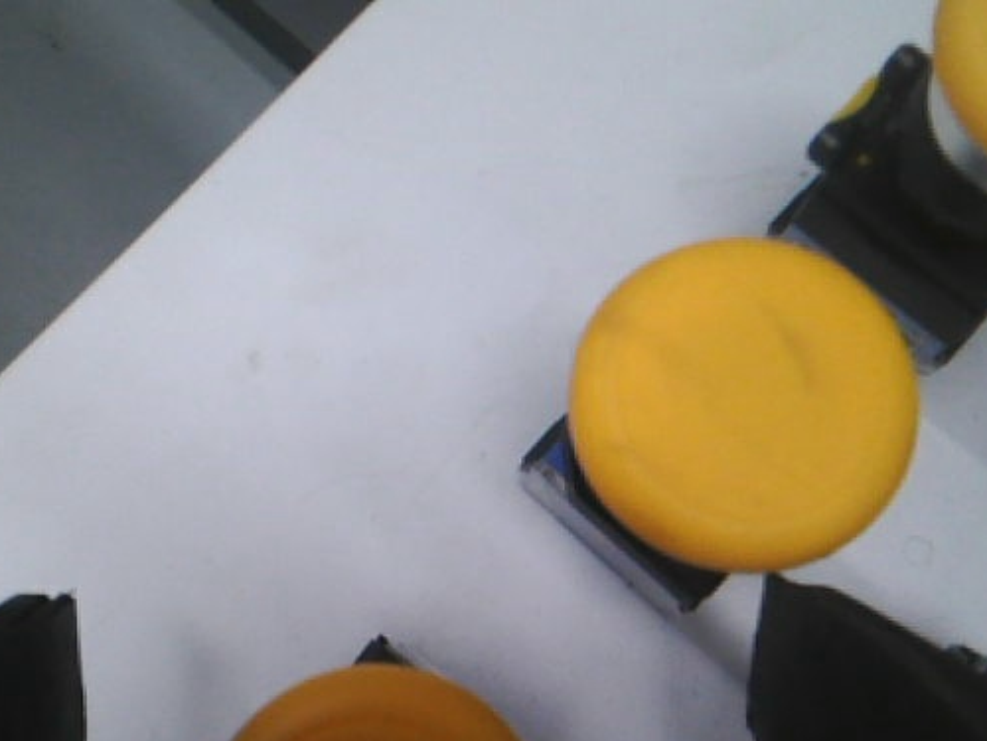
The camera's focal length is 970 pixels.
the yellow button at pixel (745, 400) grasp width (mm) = 38
